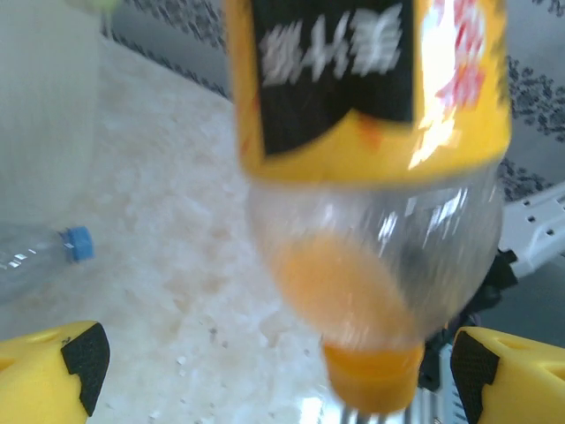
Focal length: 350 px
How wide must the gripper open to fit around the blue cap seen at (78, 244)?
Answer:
Approx. 2.3cm
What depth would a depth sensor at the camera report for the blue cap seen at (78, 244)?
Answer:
Approx. 30.7cm
